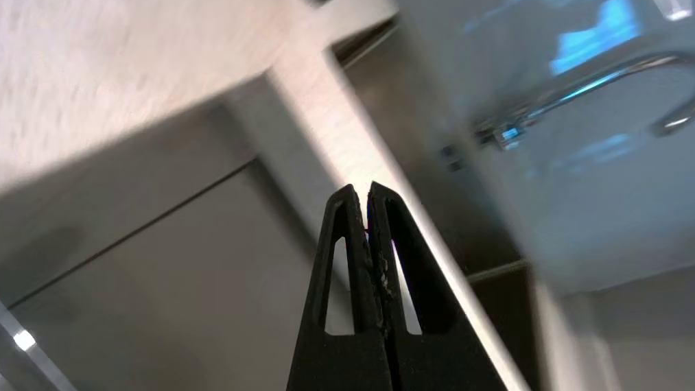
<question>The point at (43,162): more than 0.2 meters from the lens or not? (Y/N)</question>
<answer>N</answer>
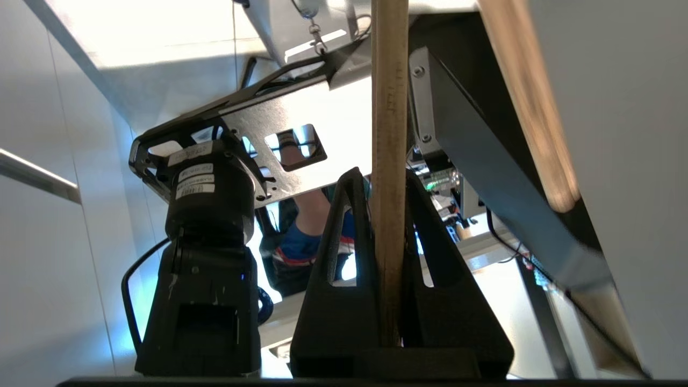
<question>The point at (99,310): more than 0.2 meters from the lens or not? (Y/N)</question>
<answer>Y</answer>
